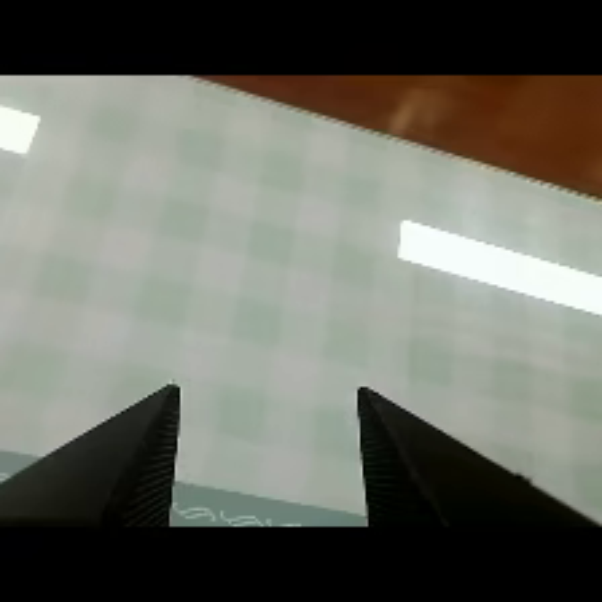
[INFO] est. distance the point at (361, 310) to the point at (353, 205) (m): 0.11
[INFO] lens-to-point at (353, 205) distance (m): 0.60
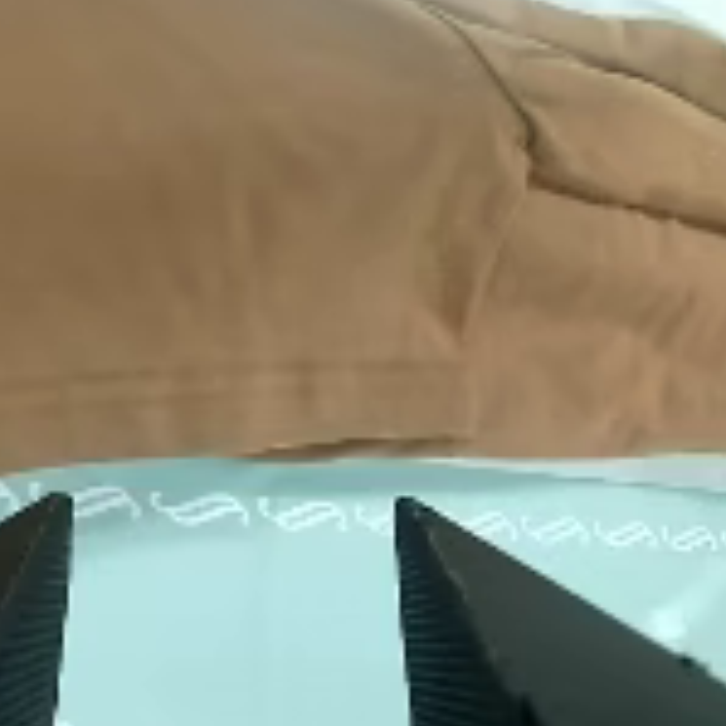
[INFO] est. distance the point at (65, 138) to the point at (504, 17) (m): 0.16
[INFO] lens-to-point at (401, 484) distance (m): 0.36
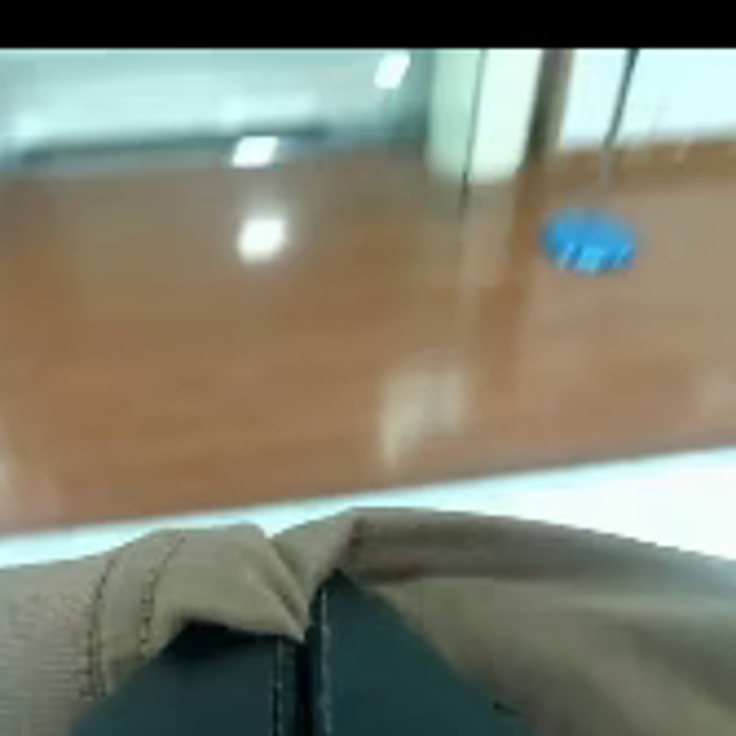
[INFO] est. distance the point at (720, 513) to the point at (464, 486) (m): 0.23
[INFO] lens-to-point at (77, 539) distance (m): 0.89
